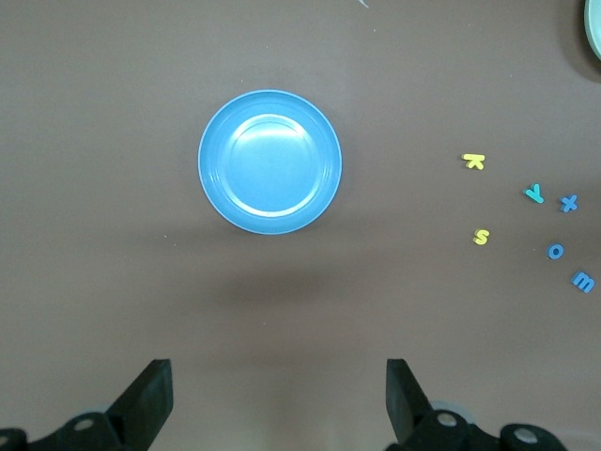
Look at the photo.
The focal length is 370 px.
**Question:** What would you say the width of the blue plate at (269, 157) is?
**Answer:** About 7.8 inches.

